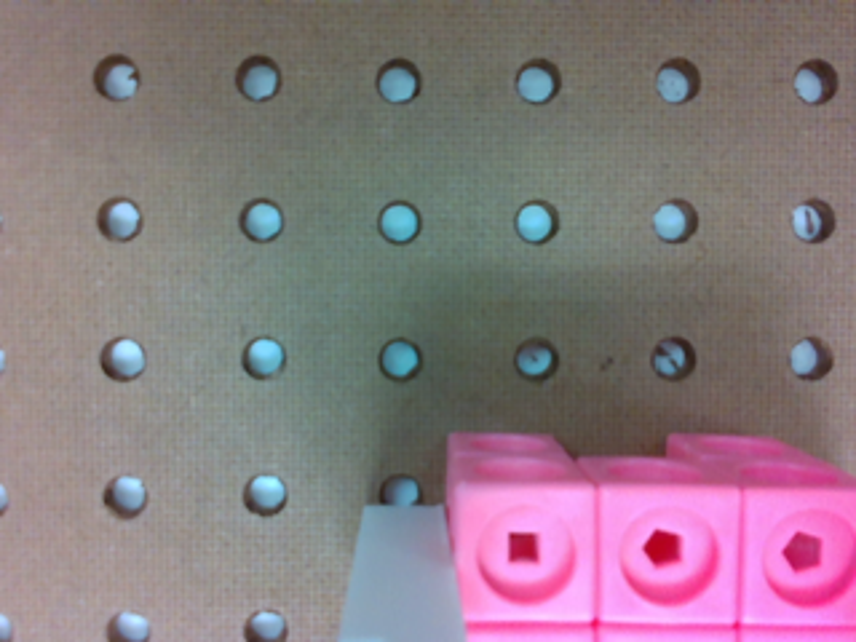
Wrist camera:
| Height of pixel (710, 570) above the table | 3.8 centimetres |
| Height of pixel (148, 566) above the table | 0.0 centimetres |
